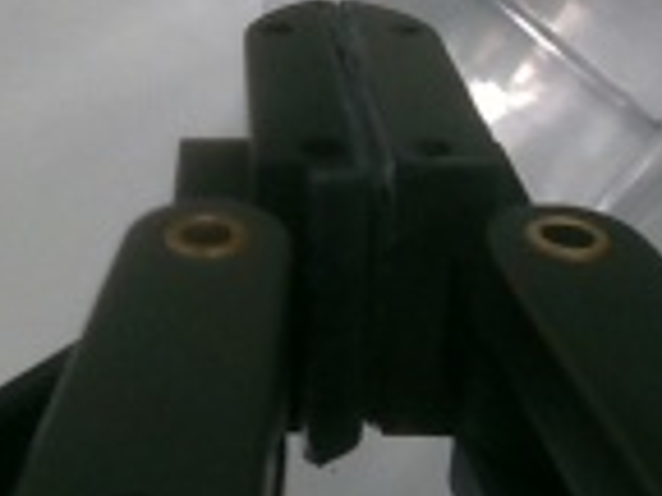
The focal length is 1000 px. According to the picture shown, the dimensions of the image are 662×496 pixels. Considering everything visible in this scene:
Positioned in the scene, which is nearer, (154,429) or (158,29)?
(154,429)

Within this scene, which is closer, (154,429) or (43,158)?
(154,429)

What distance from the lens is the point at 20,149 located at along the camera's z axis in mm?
154

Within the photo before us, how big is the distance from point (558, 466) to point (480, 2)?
117 mm

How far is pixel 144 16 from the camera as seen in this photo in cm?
16.6

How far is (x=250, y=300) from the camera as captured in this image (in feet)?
0.242

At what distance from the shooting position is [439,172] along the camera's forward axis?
8.9cm

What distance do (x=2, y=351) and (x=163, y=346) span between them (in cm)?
8.1

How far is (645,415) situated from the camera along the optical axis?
65 mm

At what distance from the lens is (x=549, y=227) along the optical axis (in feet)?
0.280

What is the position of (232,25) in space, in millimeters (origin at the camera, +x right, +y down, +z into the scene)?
(-17, -38, 166)

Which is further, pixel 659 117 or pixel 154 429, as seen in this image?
pixel 659 117

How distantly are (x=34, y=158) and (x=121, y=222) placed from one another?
0.059 ft

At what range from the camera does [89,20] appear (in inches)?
6.46

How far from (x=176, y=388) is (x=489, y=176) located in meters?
0.038

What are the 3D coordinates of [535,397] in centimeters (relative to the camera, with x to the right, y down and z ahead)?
(1.5, 1.1, 7.4)

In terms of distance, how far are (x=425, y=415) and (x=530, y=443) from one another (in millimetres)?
16

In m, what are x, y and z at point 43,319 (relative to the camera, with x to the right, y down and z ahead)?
(-0.042, 0.010, 0.144)

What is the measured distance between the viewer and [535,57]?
0.554ft

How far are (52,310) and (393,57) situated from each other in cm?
6.6

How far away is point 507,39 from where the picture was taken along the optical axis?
170mm
